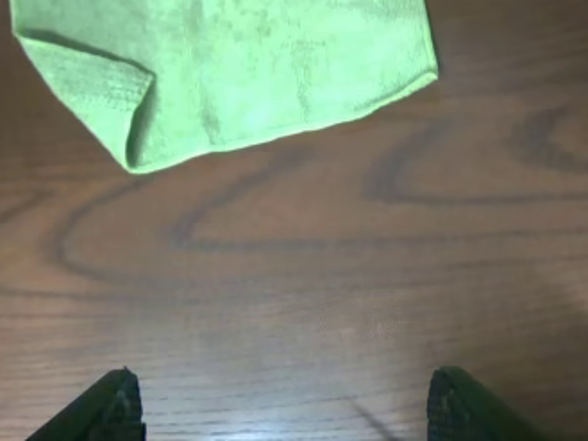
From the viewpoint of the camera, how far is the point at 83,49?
421 millimetres

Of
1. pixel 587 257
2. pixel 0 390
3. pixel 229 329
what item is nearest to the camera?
pixel 587 257

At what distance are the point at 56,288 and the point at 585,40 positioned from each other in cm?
38.6

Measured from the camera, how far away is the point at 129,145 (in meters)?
0.408

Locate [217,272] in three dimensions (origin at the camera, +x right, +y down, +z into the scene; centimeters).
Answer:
(-5.1, 3.4, 38.5)

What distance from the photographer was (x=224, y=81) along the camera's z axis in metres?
0.400

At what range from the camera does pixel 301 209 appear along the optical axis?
1.243ft

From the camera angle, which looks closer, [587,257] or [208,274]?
[587,257]

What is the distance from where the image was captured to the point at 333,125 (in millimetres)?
381

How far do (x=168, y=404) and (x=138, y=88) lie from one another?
21.7cm

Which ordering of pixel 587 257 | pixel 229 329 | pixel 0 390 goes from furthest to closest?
pixel 0 390 > pixel 229 329 > pixel 587 257

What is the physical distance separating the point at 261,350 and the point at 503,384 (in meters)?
0.146

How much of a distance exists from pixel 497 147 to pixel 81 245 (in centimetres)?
28.7

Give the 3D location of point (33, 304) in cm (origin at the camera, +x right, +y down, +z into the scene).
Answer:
(-18.6, 6.0, 41.0)

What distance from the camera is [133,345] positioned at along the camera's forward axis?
1.286 ft

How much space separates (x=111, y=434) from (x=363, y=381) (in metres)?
0.296

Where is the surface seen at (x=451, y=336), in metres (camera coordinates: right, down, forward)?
(0.094, 0.069, 0.352)

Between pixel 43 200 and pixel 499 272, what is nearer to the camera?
pixel 499 272

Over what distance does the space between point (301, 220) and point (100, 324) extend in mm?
156

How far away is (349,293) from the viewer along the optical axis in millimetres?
367

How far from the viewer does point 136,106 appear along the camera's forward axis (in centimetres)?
40.2

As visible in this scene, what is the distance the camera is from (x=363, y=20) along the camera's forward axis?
1.261 ft
